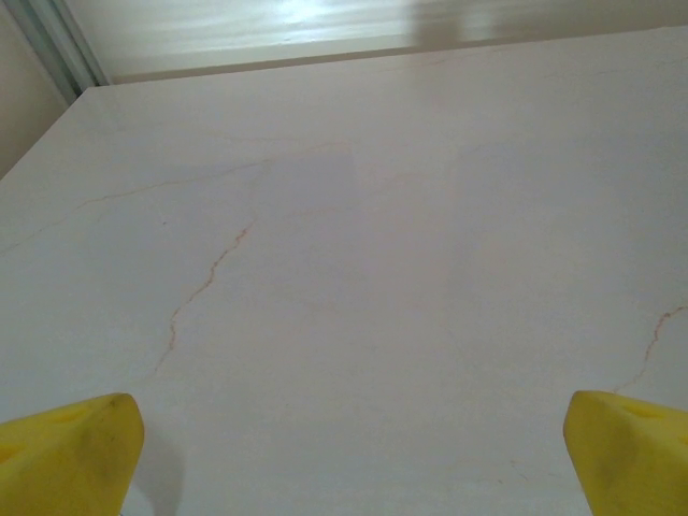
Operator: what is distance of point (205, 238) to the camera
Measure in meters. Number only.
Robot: 0.247
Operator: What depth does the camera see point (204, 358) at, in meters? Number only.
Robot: 0.191
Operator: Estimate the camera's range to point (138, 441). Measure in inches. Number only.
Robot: 3.7
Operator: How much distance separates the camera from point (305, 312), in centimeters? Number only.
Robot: 20.2
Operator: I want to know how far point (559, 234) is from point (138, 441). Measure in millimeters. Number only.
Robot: 207
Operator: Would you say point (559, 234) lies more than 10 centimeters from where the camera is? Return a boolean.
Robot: true
